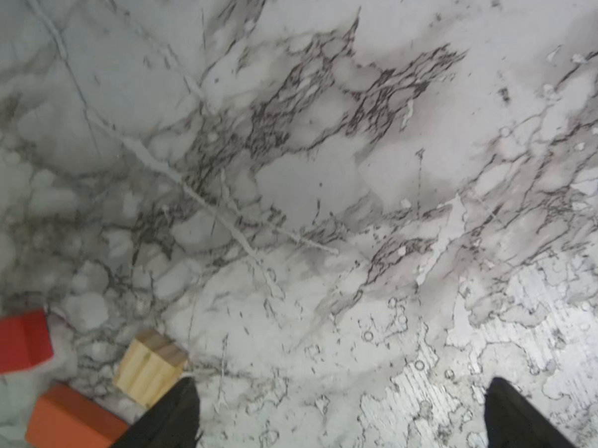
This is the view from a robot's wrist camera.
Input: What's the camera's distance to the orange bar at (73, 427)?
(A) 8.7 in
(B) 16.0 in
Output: (A) 8.7 in
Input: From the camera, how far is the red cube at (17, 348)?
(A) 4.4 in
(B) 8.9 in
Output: (B) 8.9 in
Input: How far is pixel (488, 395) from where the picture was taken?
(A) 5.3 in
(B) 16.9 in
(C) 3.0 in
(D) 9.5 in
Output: (C) 3.0 in
